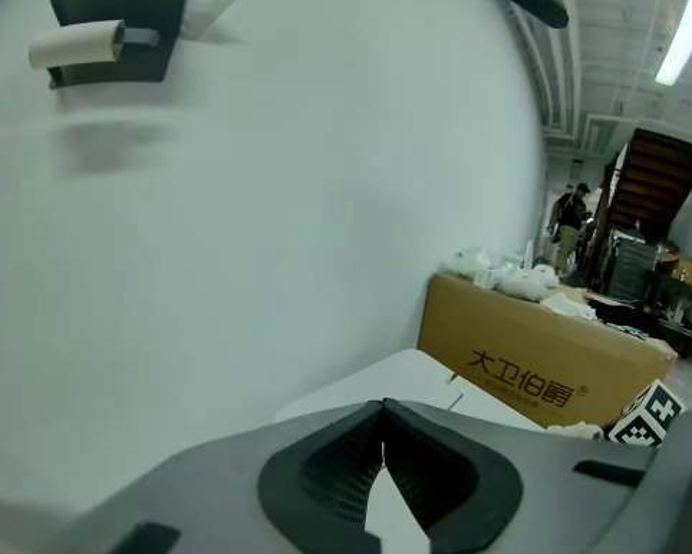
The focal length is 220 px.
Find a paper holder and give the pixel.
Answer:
[142,7]

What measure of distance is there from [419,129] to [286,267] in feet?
1.663

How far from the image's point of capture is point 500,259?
1.067 meters

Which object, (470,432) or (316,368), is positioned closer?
(470,432)

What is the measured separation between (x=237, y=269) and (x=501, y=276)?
0.700 metres

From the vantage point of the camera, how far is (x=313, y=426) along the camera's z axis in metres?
0.076

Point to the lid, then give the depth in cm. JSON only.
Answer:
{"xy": [381, 378], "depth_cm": 43.0}

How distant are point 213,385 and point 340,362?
1.011 ft

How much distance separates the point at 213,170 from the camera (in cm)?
27.7

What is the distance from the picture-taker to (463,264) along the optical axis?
2.338 feet

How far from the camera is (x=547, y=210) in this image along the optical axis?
119.81 inches

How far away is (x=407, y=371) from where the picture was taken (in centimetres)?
45.3

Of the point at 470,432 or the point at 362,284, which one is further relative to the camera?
the point at 362,284

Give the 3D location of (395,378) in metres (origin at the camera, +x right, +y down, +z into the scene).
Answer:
(0.104, 0.219, 0.431)

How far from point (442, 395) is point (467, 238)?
736 mm

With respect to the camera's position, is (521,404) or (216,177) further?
(521,404)

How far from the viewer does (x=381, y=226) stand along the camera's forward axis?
1.698 feet

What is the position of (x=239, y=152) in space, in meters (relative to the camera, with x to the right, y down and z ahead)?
(-0.161, -0.185, 0.292)

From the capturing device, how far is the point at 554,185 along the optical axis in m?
2.851
